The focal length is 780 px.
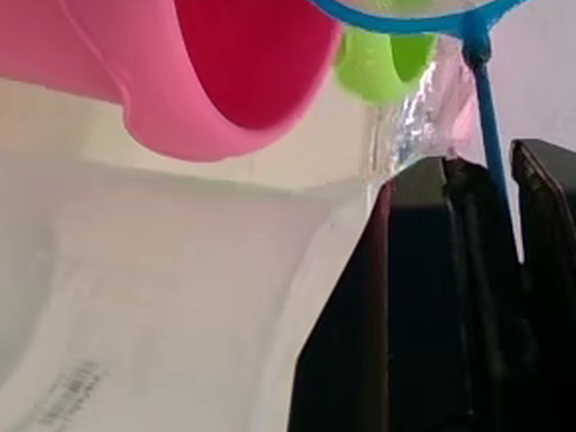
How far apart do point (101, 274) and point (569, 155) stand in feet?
0.405

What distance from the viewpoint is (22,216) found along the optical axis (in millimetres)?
193

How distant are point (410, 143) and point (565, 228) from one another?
48.4 cm

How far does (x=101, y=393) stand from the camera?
0.561 feet

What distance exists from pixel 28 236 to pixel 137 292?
3.3 cm

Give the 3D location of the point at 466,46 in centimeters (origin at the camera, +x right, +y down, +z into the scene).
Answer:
(3.6, -3.4, 15.2)

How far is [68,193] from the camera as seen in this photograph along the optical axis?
19.5 cm

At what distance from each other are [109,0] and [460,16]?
65mm

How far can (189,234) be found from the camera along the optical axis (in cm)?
17.8

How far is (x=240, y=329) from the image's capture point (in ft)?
0.533

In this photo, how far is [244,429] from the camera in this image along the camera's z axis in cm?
15.6

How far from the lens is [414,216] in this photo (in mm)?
72

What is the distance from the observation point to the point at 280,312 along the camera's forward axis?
6.32 inches

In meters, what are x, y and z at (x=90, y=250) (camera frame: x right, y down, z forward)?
(-0.043, 0.007, 0.183)

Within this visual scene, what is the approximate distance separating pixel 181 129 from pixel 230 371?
49 mm

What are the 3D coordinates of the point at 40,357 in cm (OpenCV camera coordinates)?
(-5.2, 3.0, 17.9)

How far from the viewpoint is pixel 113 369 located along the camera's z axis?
0.171 m
